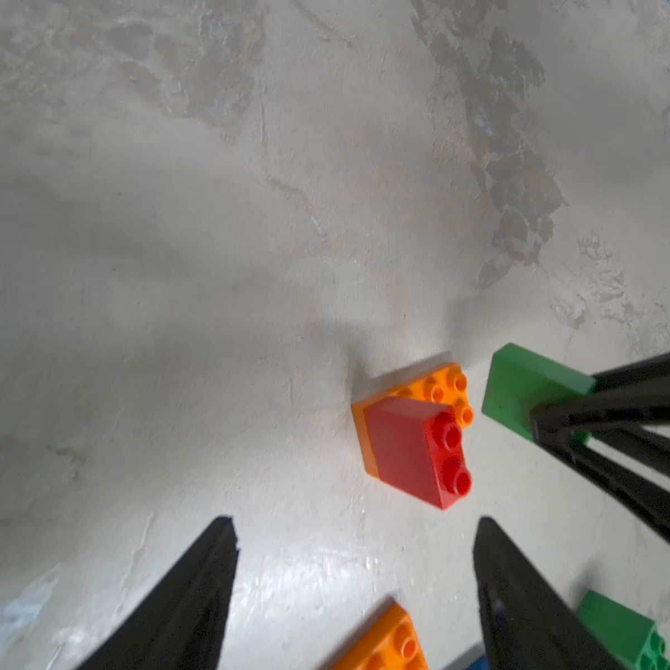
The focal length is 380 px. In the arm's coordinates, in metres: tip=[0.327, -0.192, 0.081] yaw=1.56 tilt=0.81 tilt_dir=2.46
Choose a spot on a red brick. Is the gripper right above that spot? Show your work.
Red brick: at (410, 450)
Where the gripper would land: (273, 482)
Gap right in the picture ≈ 0.041 m
Gap up in the picture ≈ 0.011 m
Picture right, in the arm's axes = (cos(yaw), sin(yaw)) = (cos(1.56), sin(1.56)) = (0.011, 1.000)
Picture up, in the arm's axes = (-sin(yaw), cos(yaw)) = (-1.000, 0.011)
Move = gap right · picture right + gap up · picture up = 0.041 · (0.011, 1.000) + 0.011 · (-1.000, 0.011) = (-0.011, 0.041) m
Goal = tip + move = (0.327, -0.192) + (-0.011, 0.041) = (0.316, -0.151) m
Distance to move = √((-0.011)² + 0.041²) = 0.042 m
Lined up (within 0.02 m)? 0.042 ≥ 0.02, so no
